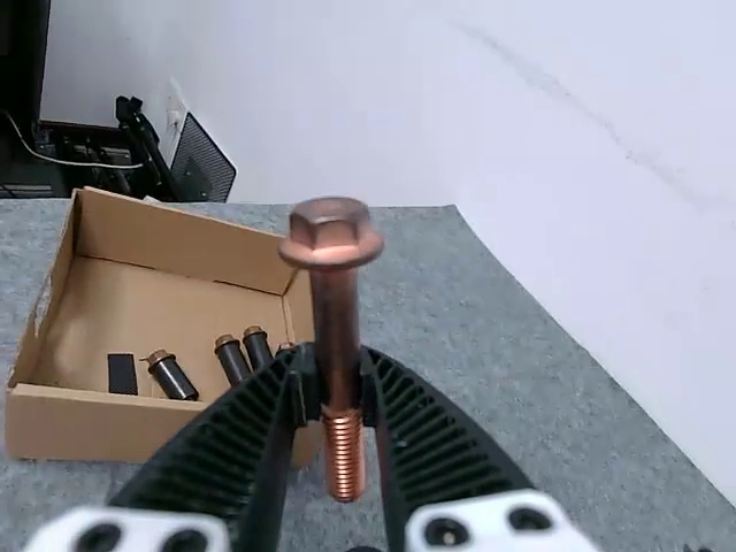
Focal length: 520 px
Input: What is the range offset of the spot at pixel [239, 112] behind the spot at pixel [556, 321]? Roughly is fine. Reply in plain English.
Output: Depth difference is 45 cm.
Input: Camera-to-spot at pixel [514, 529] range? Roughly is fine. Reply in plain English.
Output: Roughly 7 cm.
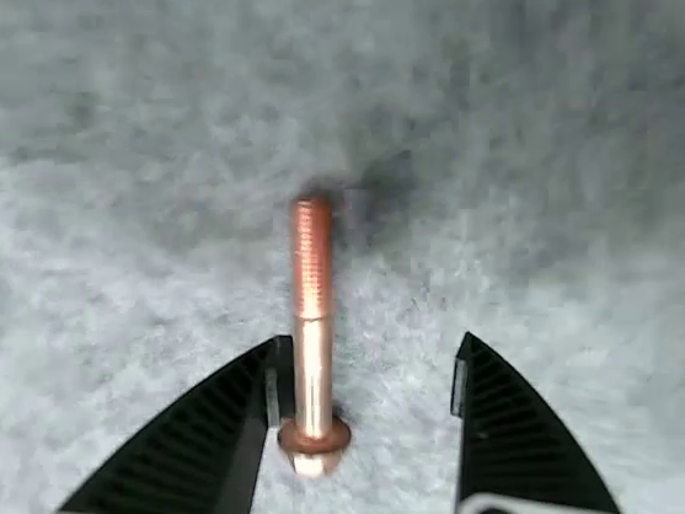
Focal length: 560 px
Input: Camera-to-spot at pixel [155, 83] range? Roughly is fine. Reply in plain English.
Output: Roughly 13 cm.
